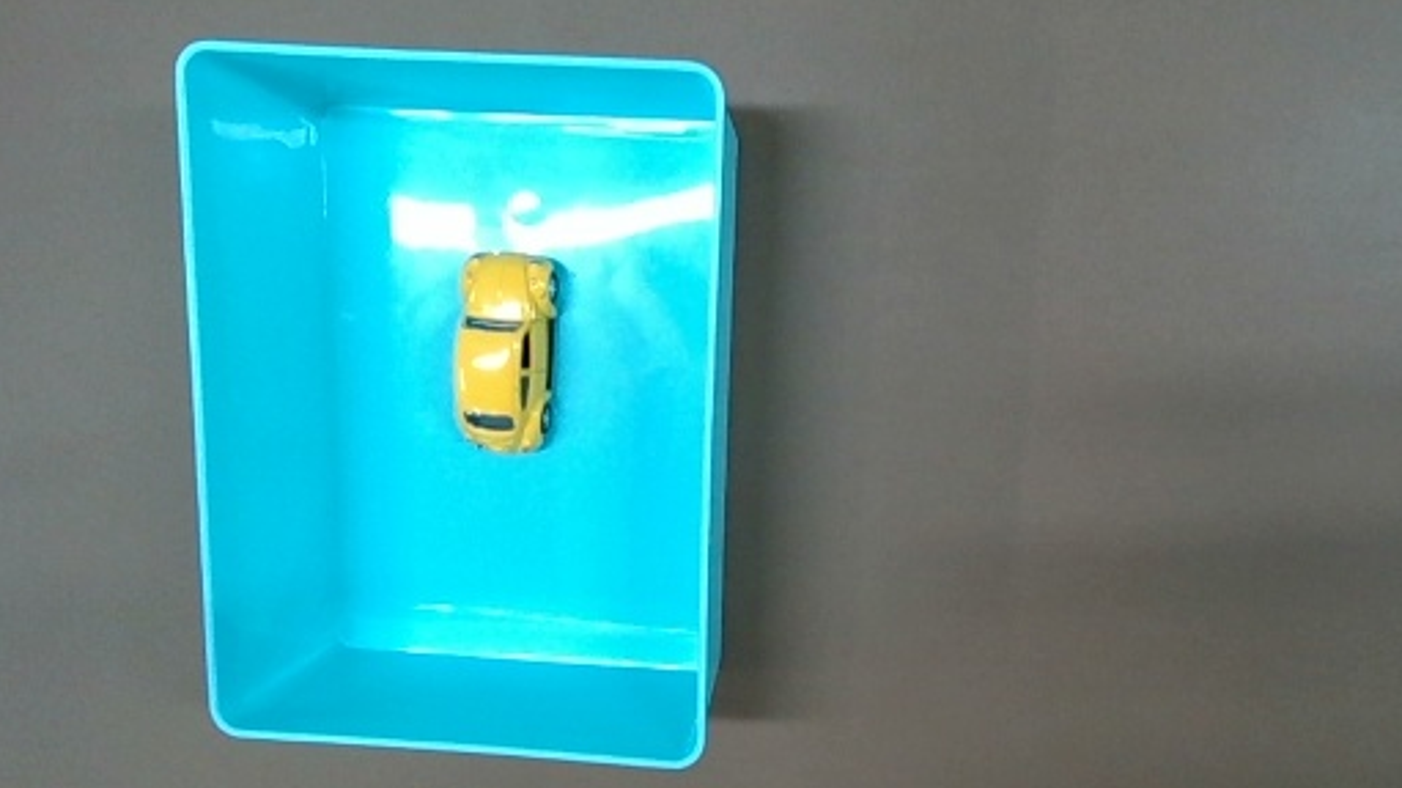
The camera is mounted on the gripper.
Right or left? Which way must the turquoise bin seen at column 253, row 388 be moved for it to appear horizontally centred in the photo?
=> right
With the turquoise bin seen at column 253, row 388 as the goal, is the required motion of the yellow beetle car to the left or to the right in the image?
=> left
If the gripper fingers can only open to 30mm, is the yellow beetle car narrow enough to fit between them?
=> No.
